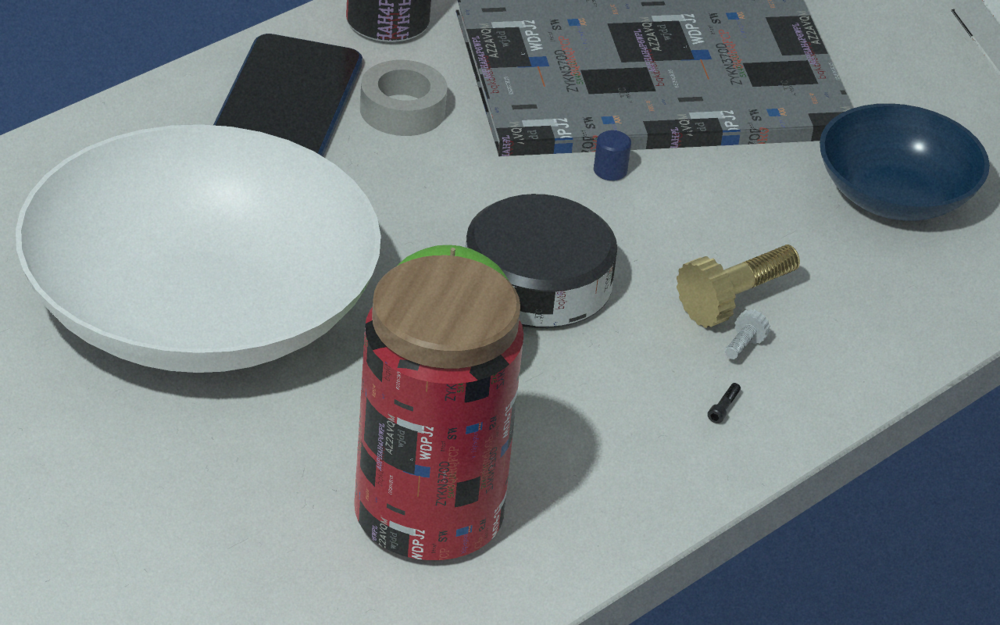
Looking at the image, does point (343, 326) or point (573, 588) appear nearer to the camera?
point (573, 588)

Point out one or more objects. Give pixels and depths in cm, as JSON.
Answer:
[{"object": "can", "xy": [548, 255], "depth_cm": 155.2}]

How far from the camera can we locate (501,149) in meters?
1.673

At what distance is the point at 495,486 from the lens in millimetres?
1394

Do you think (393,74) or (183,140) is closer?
(183,140)

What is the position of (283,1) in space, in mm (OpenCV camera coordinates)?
(-245, -352, 3168)

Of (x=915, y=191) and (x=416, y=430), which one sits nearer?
(x=416, y=430)

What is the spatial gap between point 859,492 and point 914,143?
3.172 ft

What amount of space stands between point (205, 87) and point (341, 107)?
3.41 inches

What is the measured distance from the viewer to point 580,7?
5.857 ft

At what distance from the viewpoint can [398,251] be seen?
5.251 ft

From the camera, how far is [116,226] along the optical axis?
1.576m

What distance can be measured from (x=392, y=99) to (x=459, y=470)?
376mm

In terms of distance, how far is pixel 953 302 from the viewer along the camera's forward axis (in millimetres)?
1604

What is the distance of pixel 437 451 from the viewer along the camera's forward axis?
4.452ft

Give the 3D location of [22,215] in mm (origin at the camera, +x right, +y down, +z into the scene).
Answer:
(-260, -53, 1520)

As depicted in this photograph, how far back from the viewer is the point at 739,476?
1.479m

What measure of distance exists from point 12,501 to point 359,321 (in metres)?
0.232
